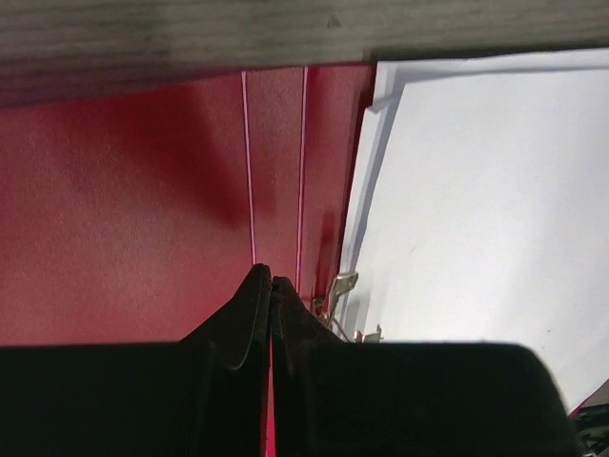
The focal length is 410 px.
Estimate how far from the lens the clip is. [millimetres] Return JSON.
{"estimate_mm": 184}
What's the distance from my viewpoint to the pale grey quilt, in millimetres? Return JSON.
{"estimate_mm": null}
